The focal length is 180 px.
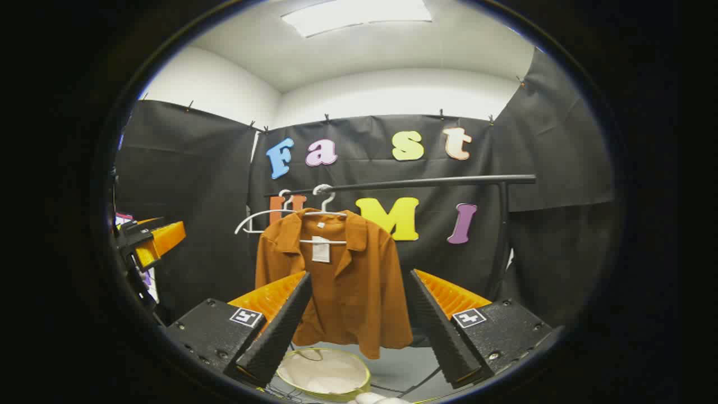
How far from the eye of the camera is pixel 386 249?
504mm

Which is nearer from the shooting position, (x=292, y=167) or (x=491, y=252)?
(x=491, y=252)

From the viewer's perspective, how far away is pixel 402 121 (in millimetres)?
1042

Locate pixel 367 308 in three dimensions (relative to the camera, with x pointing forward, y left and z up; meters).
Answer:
(0.489, -0.019, -0.363)

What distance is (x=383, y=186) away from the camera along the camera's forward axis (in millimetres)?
385

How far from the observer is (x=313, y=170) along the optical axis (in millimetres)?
1200

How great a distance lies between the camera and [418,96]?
4.156 ft

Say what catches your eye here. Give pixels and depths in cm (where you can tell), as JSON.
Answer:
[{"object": "round hamper", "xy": [325, 373]}, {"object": "black rail", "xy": [415, 183], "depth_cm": 33.8}, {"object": "white hanger", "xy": [324, 211]}]

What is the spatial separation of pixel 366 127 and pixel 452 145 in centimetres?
57.9

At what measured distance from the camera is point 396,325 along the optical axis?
0.475 meters

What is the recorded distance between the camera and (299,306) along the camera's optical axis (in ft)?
0.364

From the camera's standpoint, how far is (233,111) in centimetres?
126.0

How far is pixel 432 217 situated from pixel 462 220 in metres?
0.196

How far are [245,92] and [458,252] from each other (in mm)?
2678

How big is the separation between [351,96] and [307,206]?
4.260 feet

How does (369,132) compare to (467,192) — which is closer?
(467,192)

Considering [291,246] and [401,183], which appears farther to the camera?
[291,246]

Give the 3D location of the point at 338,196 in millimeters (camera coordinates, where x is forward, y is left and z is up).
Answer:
(1161, 146, 87)
